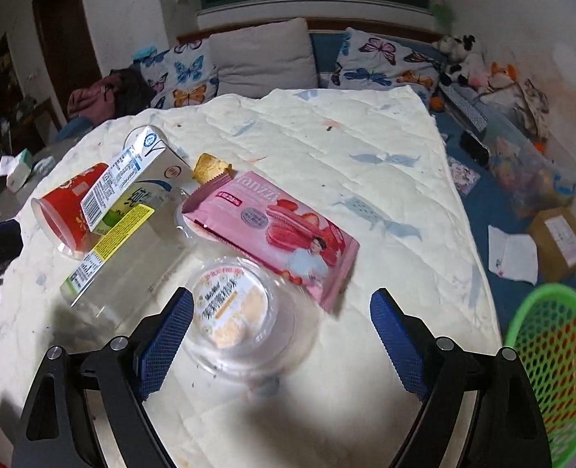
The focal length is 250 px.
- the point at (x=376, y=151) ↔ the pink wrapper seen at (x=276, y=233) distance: 8 in.
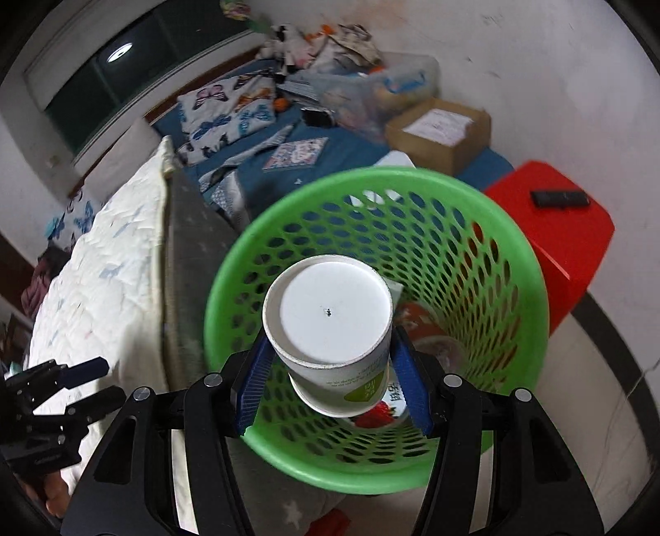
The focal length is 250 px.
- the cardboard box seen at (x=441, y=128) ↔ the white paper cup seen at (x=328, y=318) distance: 29 in.
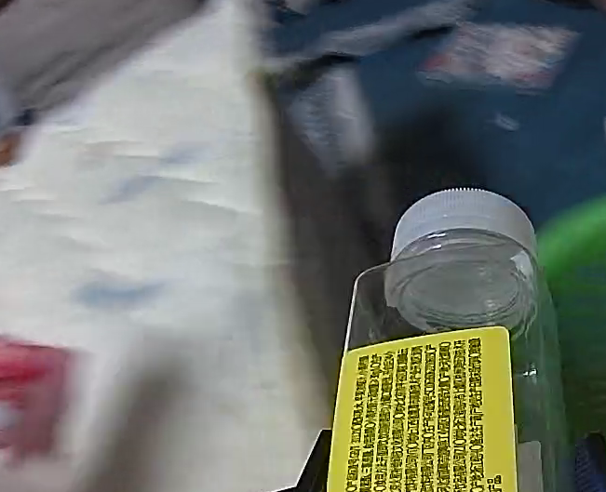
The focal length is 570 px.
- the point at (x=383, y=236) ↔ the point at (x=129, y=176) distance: 15 in.
